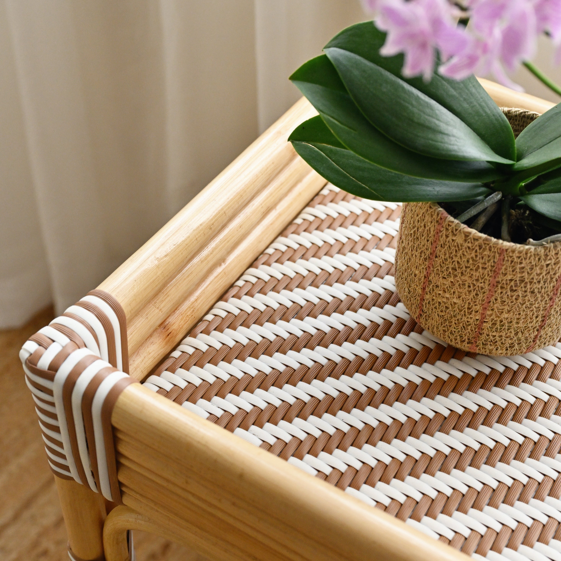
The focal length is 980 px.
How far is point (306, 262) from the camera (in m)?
0.77
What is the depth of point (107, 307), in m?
0.64
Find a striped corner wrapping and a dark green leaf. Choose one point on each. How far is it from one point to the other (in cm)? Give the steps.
Striped corner wrapping: at (80, 389), depth ~ 58.6 cm
Dark green leaf: at (370, 137), depth ~ 56.8 cm
Gap in the image plane ~ 22.6 cm
Depth gap = 58.6 - 56.8 = 1.8 cm
Total distance = sqrt(gap in the image plane**2 + depth gap**2) = sqrt(22.6**2 + 1.8**2) = 22.7 cm
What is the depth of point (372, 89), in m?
0.56
